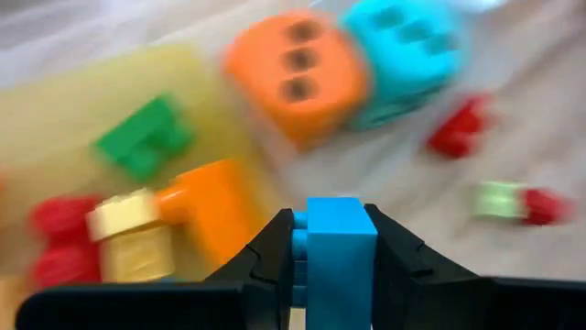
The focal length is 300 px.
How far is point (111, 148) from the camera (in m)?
0.199
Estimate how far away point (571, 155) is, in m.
0.324
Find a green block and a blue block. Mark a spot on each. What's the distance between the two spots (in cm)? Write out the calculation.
Green block: at (149, 138), depth ≈ 21.0 cm
Blue block: at (341, 227), depth ≈ 8.3 cm
Gap in the image plane ≈ 12.2 cm
Depth gap = 21.0 - 8.3 = 12.7 cm
Distance = √(gap in the image plane² + depth gap²) = √(12.2² + 12.7²) = 17.6 cm
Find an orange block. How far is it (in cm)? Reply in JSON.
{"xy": [296, 67], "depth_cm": 18.7}
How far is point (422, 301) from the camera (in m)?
0.056
